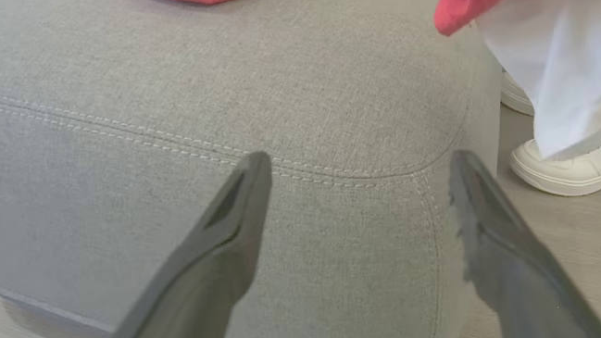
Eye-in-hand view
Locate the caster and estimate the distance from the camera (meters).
Not in the image.
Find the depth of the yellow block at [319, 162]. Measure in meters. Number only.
No yellow block in view.
